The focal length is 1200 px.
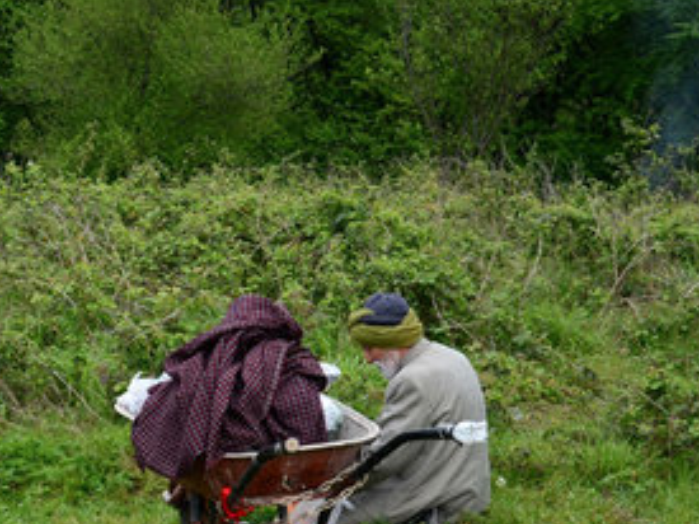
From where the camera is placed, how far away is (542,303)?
963 centimetres

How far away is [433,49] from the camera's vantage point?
21.8 meters

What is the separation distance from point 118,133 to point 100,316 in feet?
44.4

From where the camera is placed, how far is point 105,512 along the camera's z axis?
6.45 meters

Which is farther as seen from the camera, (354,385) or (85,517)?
(354,385)

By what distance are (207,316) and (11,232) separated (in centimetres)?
225

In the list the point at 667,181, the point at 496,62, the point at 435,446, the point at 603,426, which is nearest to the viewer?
the point at 435,446

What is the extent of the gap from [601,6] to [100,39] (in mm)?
13421

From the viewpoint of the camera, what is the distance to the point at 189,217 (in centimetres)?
966

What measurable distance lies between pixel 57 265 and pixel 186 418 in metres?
4.47

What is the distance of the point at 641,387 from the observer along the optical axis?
715 centimetres

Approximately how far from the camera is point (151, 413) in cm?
537

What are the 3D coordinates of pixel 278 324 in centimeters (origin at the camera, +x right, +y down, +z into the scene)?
(-33, 29, 561)

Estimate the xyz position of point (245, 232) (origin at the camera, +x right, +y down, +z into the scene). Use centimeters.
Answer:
(-85, -24, 971)

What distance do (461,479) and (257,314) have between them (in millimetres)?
1334

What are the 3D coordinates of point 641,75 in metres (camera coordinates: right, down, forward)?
(7.45, -4.76, 32.01)

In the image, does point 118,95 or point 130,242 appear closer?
point 130,242

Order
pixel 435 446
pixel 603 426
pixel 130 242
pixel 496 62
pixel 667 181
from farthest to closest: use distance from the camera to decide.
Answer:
pixel 496 62, pixel 667 181, pixel 130 242, pixel 603 426, pixel 435 446

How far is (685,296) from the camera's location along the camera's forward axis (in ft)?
28.1

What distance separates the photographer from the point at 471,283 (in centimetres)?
919

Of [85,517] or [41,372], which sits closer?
[85,517]

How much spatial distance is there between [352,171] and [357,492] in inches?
409

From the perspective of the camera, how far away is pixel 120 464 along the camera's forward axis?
694 cm
